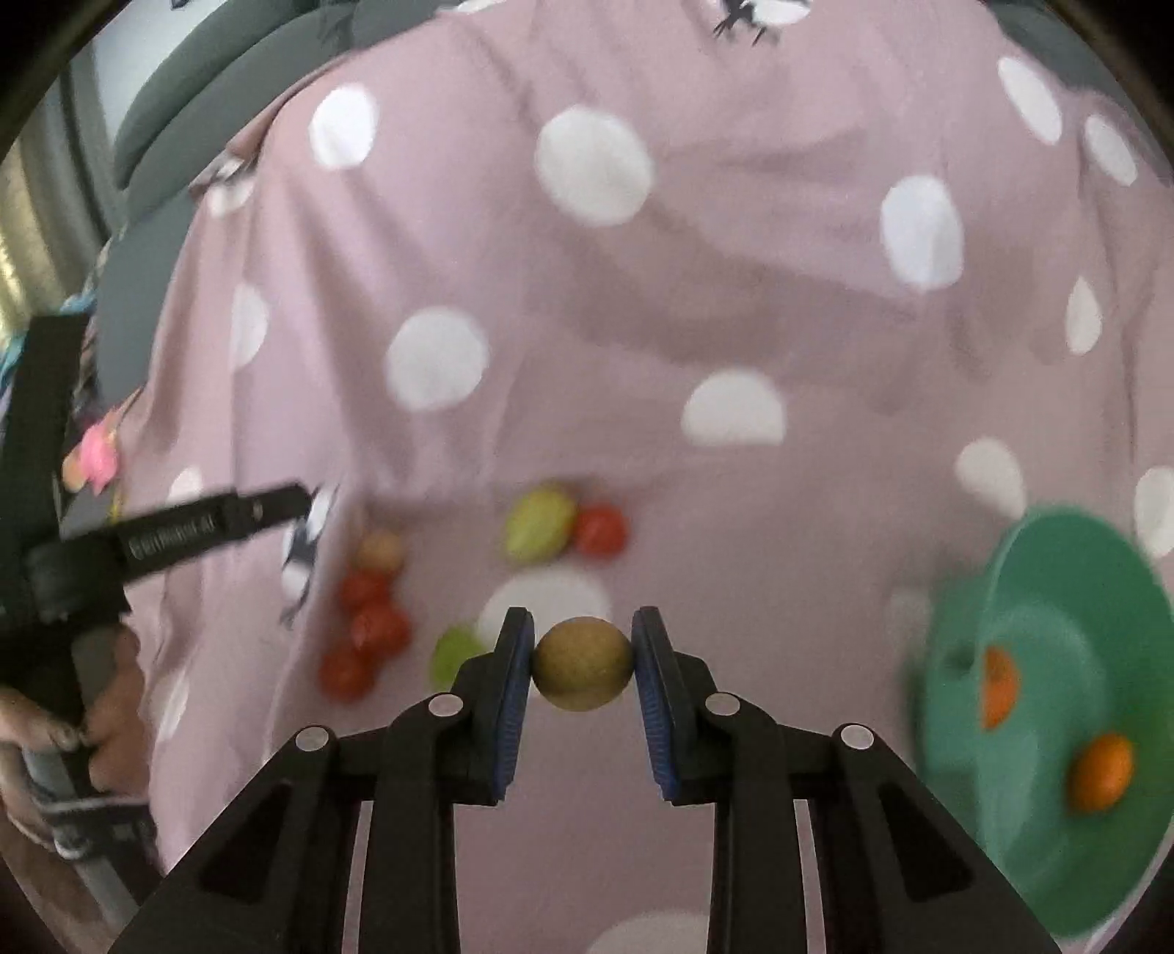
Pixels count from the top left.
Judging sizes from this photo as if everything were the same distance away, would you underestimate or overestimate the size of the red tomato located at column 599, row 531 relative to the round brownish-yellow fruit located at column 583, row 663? Underestimate
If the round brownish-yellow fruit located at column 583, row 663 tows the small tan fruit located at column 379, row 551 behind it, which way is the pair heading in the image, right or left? Right
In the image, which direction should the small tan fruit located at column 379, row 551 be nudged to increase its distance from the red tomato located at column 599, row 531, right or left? Left
